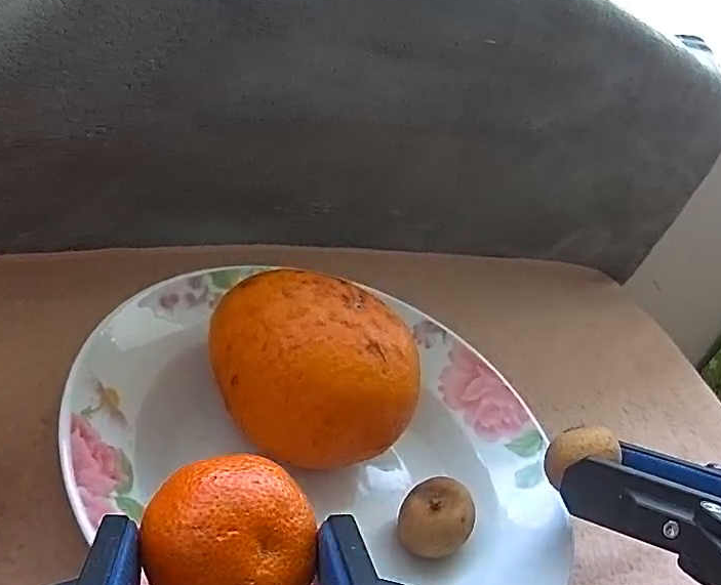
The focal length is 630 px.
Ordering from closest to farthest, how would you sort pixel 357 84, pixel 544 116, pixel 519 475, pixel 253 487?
pixel 253 487, pixel 519 475, pixel 357 84, pixel 544 116

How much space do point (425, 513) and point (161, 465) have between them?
86mm

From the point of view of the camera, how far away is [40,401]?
0.635 feet

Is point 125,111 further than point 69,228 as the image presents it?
No

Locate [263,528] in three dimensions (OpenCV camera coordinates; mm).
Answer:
(-17, 42, 106)

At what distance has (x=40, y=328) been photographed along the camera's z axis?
21.3 centimetres

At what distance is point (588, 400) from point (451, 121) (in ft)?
0.537

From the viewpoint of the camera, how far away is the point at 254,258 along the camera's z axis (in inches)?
11.46

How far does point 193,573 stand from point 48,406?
0.400 feet

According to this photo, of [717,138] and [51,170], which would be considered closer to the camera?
[51,170]

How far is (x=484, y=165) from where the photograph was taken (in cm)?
32.9

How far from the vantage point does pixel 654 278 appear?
0.544 m

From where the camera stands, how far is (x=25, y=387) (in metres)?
0.194

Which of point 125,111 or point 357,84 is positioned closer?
point 125,111

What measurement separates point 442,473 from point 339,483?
0.043 m

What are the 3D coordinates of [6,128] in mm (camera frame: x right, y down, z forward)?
(-113, -58, 180)

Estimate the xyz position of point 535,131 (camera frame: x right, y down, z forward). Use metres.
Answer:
(0.098, -0.088, 0.329)

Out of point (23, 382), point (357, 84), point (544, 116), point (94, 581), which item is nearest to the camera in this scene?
point (94, 581)

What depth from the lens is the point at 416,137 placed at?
29.2cm

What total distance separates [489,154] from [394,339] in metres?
0.161

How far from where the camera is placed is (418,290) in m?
0.332

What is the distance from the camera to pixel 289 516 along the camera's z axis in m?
0.111

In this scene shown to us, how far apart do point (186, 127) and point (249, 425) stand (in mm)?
113
